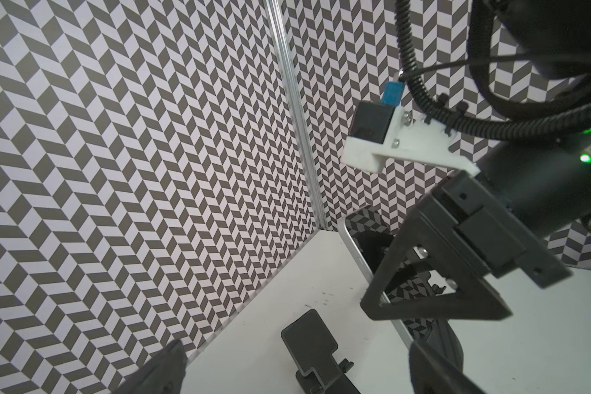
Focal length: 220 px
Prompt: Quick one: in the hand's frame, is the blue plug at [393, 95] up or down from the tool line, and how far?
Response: Up 88 millimetres.

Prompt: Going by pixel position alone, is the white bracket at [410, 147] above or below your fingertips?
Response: Above.

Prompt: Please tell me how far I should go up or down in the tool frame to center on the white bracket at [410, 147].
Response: Up 58 millimetres.

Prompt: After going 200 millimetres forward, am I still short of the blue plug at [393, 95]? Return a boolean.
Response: False

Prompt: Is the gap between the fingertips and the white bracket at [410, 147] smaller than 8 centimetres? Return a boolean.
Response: False

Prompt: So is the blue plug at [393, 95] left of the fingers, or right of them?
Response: Right.

